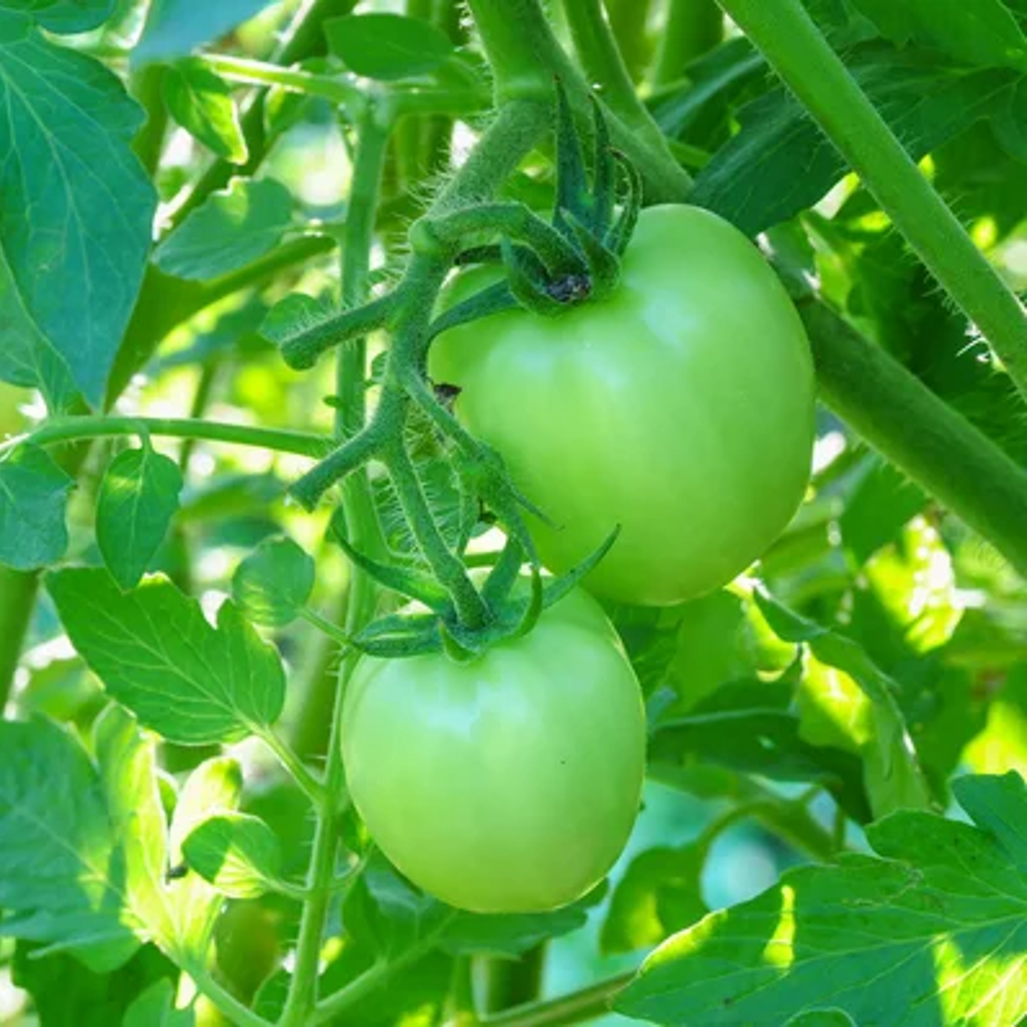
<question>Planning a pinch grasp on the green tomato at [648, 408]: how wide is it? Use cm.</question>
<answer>6.4cm</answer>
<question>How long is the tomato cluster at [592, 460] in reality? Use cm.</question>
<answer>12.0cm</answer>
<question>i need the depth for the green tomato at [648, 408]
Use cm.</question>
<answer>46.9cm</answer>
